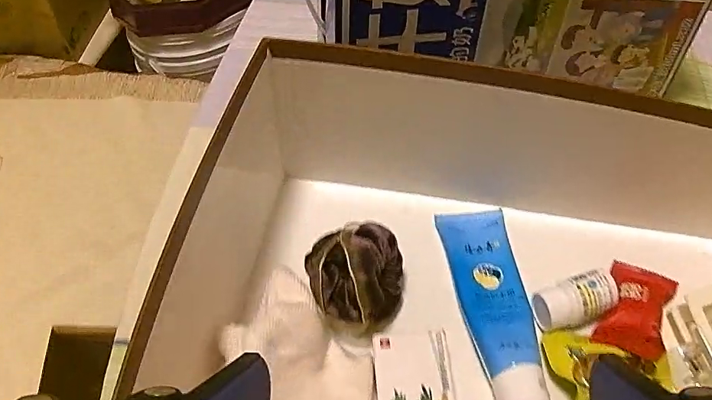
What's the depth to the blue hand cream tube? 13.2 inches
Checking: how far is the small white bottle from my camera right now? 12.5 inches
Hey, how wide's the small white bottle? 1.1 inches
